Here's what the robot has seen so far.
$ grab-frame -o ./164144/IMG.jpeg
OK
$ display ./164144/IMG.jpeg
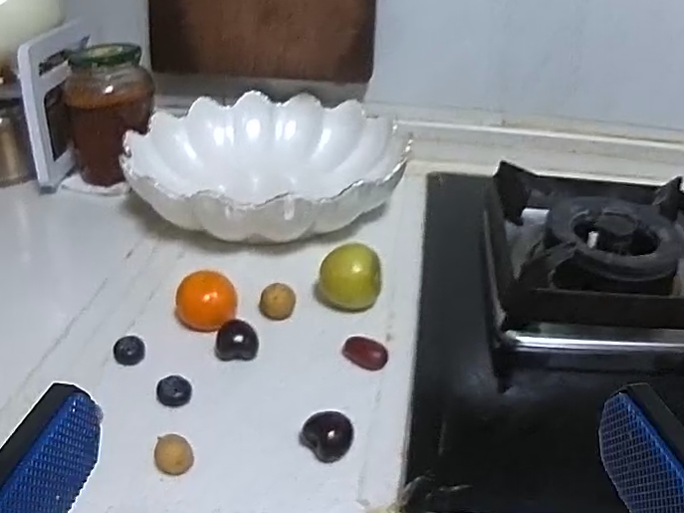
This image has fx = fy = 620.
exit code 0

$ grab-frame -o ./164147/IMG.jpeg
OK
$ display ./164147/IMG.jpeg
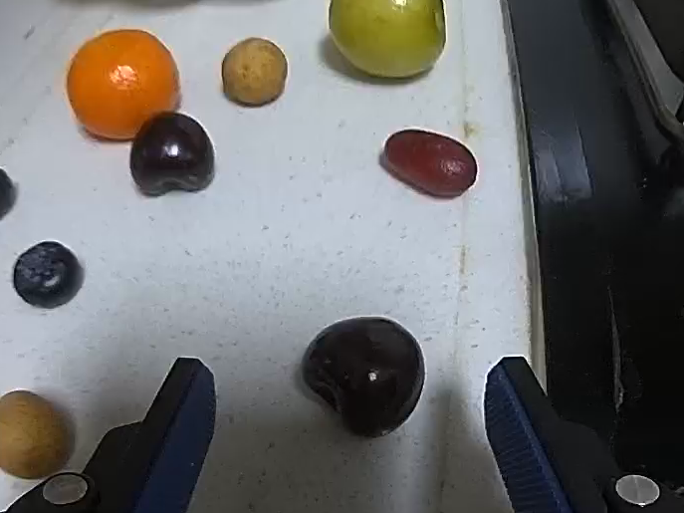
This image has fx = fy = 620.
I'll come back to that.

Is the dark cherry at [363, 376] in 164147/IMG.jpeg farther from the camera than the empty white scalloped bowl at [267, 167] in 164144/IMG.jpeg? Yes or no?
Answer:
No
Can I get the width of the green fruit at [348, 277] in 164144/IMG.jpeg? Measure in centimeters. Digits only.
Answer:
4.7
